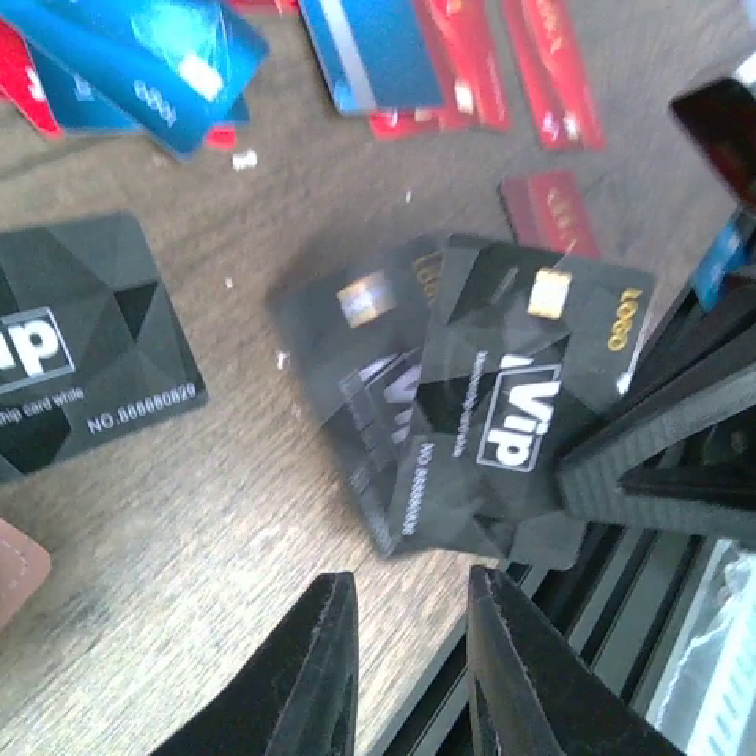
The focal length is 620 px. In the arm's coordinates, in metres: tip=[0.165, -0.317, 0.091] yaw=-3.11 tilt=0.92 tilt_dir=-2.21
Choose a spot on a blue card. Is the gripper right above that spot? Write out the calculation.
Blue card: pixel (369, 43)
Going straight down, the gripper lands at: (214, 580)
Offset right in the picture ≈ 0.041 m
Offset up in the picture ≈ 0.179 m
Picture right, in the arm's axes = (cos(yaw), sin(yaw)) = (cos(-3.11), sin(-3.11)) = (-1.000, -0.032)
Picture up, in the arm's axes = (-sin(yaw), cos(yaw)) = (0.032, -1.000)
Move = offset right · picture right + offset up · picture up = 0.041 · (-1.000, -0.032) + 0.179 · (0.032, -1.000) = (-0.035, -0.180) m
Target = tip + move = (0.165, -0.317) + (-0.035, -0.180) = (0.130, -0.497) m
Distance to move = √((-0.035)² + (-0.180)²) = 0.183 m
Lined up (within 0.02 m)? 0.183 ≥ 0.02, so no
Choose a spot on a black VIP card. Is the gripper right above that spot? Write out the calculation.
Black VIP card: pixel (76, 358)
Going straight down, the gripper lands at: (214, 580)
Offset right in the picture ≈ -0.037 m
Offset up in the picture ≈ 0.052 m
Picture right, in the arm's axes = (cos(yaw), sin(yaw)) = (cos(-3.11), sin(-3.11)) = (-1.000, -0.032)
Picture up, in the arm's axes = (-sin(yaw), cos(yaw)) = (0.032, -1.000)
Move = offset right · picture right + offset up · picture up = -0.037 · (-1.000, -0.032) + 0.052 · (0.032, -1.000) = (0.039, -0.051) m
Target = tip + move = (0.165, -0.317) + (0.039, -0.051) = (0.204, -0.368) m
Distance to move = √(0.039² + (-0.051)²) = 0.064 m
Lined up (within 0.02 m)? 0.064 ≥ 0.02, so no
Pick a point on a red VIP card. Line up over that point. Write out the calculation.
Red VIP card: pixel (555, 79)
Going straight down, the gripper lands at: (214, 580)
Offset right in the picture ≈ 0.148 m
Offset up in the picture ≈ 0.218 m
Picture right, in the arm's axes = (cos(yaw), sin(yaw)) = (cos(-3.11), sin(-3.11)) = (-1.000, -0.032)
Picture up, in the arm's axes = (-sin(yaw), cos(yaw)) = (0.032, -1.000)
Move = offset right · picture right + offset up · picture up = 0.148 · (-1.000, -0.032) + 0.218 · (0.032, -1.000) = (-0.141, -0.223) m
Target = tip + move = (0.165, -0.317) + (-0.141, -0.223) = (0.024, -0.540) m
Distance to move = √((-0.141)² + (-0.223)²) = 0.264 m
Lined up to begin with (within 0.02 m)? 0.264 ≥ 0.02, so no
